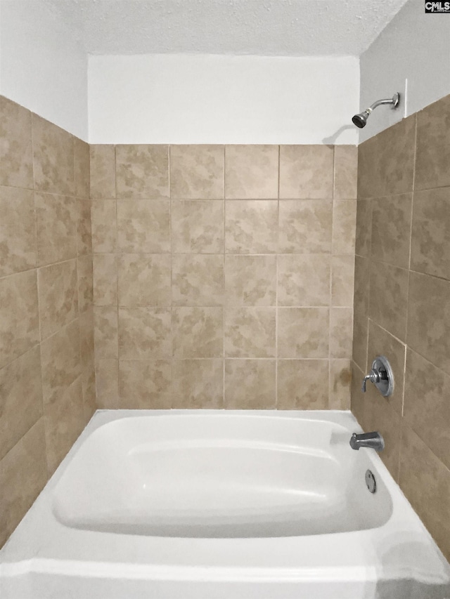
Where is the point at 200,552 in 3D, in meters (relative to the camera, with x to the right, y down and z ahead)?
(-0.07, 0.71, 1.22)

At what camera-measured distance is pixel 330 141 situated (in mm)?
1934

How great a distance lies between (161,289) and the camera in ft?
6.59

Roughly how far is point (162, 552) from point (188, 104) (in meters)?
1.71

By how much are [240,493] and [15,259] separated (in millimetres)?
1361

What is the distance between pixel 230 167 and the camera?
194cm

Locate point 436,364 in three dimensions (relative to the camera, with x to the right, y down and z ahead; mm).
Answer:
(588, 182, 1213)

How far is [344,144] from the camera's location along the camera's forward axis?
6.33 feet

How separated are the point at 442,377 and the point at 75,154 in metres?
1.56

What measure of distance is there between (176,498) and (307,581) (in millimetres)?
878

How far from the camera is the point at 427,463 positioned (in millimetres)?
1263

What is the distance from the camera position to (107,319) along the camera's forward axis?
2037mm

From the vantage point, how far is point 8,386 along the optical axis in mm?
1230

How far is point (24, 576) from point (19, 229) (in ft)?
3.15

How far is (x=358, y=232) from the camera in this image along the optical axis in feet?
6.33

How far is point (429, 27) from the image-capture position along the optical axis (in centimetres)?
127

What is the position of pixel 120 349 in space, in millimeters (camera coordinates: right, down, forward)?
(-492, 235, 2055)

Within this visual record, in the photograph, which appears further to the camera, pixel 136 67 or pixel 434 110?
pixel 136 67

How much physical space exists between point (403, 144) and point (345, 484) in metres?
1.35

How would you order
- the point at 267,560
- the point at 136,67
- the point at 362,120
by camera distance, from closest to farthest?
the point at 267,560
the point at 362,120
the point at 136,67

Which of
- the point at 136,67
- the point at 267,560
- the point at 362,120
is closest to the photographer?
the point at 267,560

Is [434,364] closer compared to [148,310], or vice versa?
[434,364]

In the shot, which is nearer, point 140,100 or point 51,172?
point 51,172
